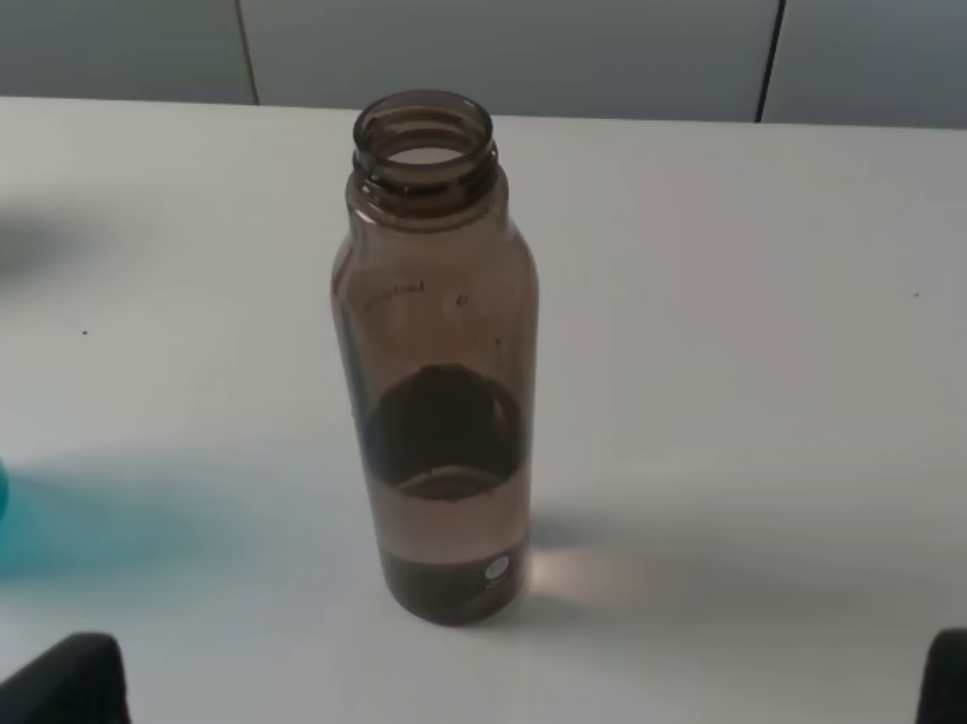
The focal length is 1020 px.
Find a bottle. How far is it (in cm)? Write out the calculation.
Location: (439, 385)
Opposite edges: (343, 357), (534, 357)
Size in pixels = 534 - 343 = 191 px
True size ≈ 6.0 cm
Distance from the camera = focal length * true size / size in pixels = 1020 * 6.0 / 191 = 32.0 cm
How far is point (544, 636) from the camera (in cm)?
41.1
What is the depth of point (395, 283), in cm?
28.4
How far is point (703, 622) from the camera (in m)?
0.42
